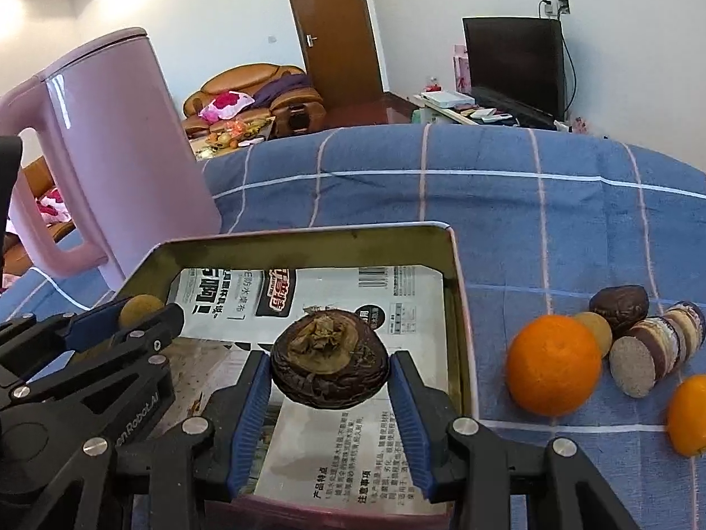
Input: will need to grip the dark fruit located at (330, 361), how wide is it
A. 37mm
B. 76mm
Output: A
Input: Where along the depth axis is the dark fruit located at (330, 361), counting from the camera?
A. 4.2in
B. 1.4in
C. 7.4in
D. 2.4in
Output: A
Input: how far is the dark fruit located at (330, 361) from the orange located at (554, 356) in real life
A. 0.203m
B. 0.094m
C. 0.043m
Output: B
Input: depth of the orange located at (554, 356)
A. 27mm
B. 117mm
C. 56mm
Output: B
